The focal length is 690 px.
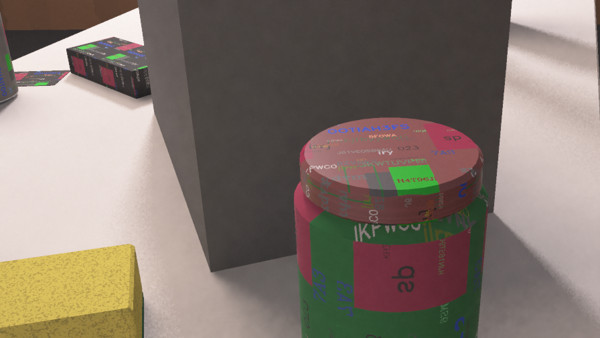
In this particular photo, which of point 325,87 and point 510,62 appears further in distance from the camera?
point 510,62

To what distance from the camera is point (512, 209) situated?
48.2 centimetres

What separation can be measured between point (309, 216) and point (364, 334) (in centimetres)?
5.2

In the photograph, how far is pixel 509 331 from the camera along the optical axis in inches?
14.43

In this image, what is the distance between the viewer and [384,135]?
11.49 inches

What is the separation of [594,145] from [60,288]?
0.432 meters

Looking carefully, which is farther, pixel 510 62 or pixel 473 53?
pixel 510 62

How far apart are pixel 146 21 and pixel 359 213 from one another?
386 millimetres

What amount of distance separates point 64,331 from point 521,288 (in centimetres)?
25.2

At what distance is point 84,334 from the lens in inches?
13.23

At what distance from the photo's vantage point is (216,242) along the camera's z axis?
0.422m

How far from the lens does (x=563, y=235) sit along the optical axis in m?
0.449

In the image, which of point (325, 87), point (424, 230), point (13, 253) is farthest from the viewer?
point (13, 253)

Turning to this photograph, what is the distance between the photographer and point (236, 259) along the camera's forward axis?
431 millimetres

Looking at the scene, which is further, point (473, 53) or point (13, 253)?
point (13, 253)

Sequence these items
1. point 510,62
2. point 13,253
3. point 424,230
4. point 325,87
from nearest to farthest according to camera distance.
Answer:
1. point 424,230
2. point 325,87
3. point 13,253
4. point 510,62

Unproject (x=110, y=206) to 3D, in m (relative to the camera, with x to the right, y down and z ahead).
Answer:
(-0.141, 0.028, 0.513)

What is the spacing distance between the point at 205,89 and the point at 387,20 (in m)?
0.111

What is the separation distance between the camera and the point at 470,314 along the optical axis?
11.16 inches

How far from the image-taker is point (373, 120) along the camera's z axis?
308 millimetres

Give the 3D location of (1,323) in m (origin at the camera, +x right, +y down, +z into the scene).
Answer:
(-0.144, 0.074, 0.330)

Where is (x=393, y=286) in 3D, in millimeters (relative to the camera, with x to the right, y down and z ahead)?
(35, 44, 260)

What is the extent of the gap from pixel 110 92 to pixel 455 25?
0.450 meters
